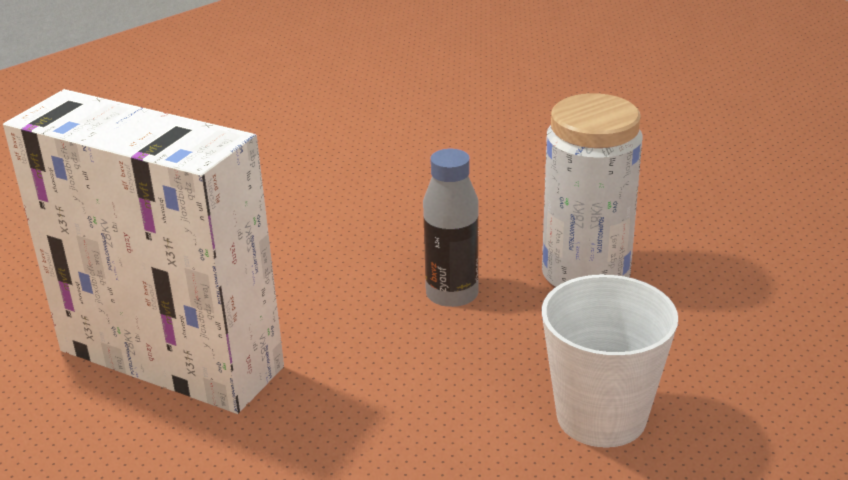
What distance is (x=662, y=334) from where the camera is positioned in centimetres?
77.3

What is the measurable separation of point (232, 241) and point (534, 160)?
1.456 feet

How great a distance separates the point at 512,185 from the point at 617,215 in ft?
0.701

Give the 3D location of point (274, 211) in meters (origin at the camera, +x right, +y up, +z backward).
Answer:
(-0.139, 0.027, -1.057)

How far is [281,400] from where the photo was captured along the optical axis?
2.727 ft

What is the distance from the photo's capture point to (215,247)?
0.744 m

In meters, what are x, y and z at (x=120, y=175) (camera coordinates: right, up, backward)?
(-0.200, 0.043, -0.748)

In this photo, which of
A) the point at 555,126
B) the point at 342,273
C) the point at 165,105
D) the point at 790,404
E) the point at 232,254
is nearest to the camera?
the point at 232,254

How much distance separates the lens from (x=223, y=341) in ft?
2.574

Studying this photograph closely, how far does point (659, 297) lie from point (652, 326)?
0.024m

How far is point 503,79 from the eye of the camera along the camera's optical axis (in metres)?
1.287

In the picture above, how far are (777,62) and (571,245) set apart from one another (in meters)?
0.540

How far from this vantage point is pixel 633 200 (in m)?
0.892

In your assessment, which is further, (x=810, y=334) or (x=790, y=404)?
(x=810, y=334)

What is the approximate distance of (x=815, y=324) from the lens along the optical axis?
2.922ft

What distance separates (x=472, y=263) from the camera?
90.9cm

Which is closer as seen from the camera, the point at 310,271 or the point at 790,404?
the point at 790,404

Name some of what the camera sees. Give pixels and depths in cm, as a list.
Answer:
- cup (601, 380): 73.7 cm
- jar (590, 187): 86.7 cm
